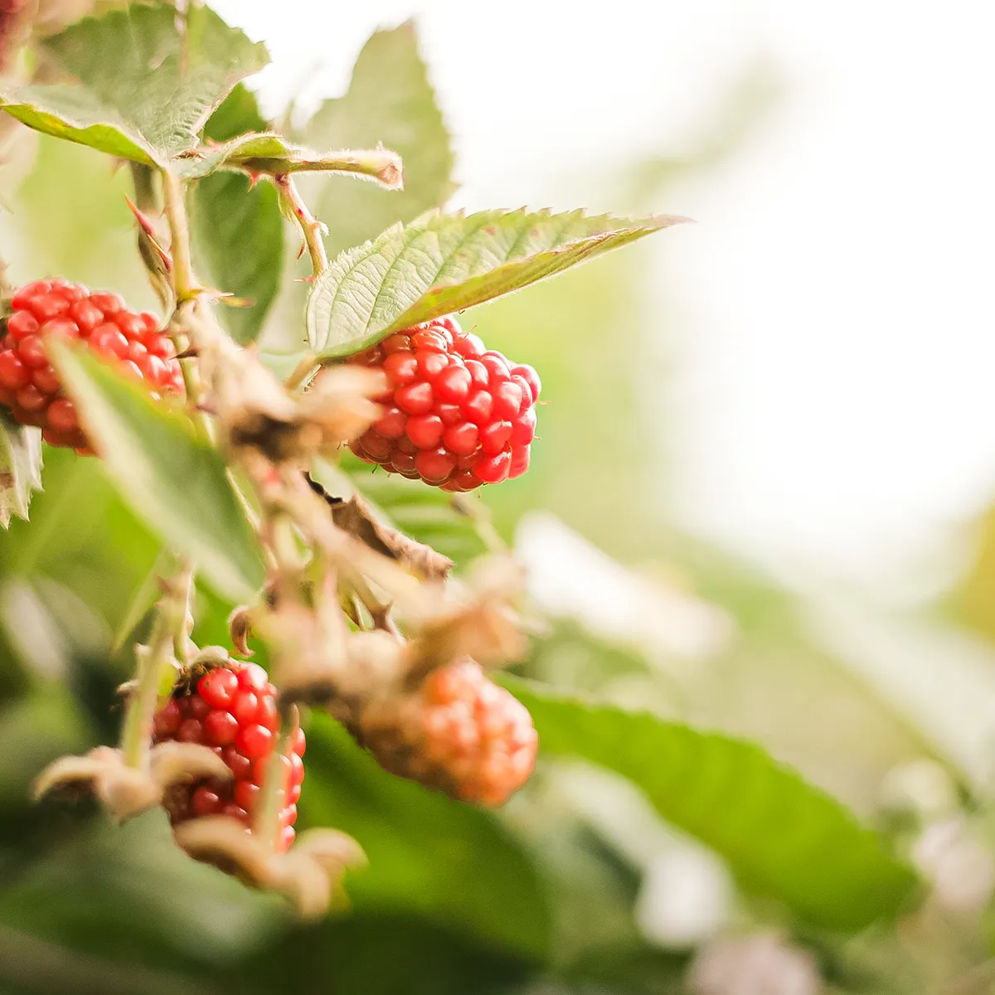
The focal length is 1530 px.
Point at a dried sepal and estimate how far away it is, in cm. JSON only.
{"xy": [125, 777], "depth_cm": 14.5}
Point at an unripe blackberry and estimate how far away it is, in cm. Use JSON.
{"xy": [449, 409], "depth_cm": 16.4}
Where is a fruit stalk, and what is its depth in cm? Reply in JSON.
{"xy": [157, 663], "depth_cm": 14.8}
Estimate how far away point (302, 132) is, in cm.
21.0
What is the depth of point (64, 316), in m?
0.167
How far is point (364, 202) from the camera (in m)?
0.212
